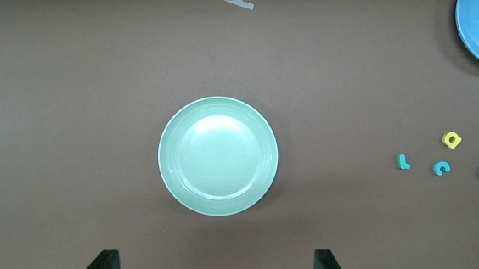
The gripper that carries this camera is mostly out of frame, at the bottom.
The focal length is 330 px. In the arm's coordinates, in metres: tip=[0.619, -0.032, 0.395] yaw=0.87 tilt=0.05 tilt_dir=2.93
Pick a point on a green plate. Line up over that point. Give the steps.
Green plate: pixel (217, 156)
Where the gripper would land: (239, 159)
Offset right in the picture ≈ -0.036 m
Offset up in the picture ≈ 0.006 m
Picture right, in the arm's axes = (cos(yaw), sin(yaw)) = (cos(0.87), sin(0.87)) = (0.645, 0.764)
Picture up, in the arm's axes = (-sin(yaw), cos(yaw)) = (-0.764, 0.645)
Move = offset right × picture right + offset up × picture up = -0.036 × (0.645, 0.764) + 0.006 × (-0.764, 0.645) = (-0.028, -0.024) m
Goal = tip + move = (0.619, -0.032) + (-0.028, -0.024) = (0.591, -0.056) m
Distance to move = √((-0.028)² + (-0.024)²) = 0.037 m
Lined up already (within 0.02 m)? 0.037 ≥ 0.02, so no
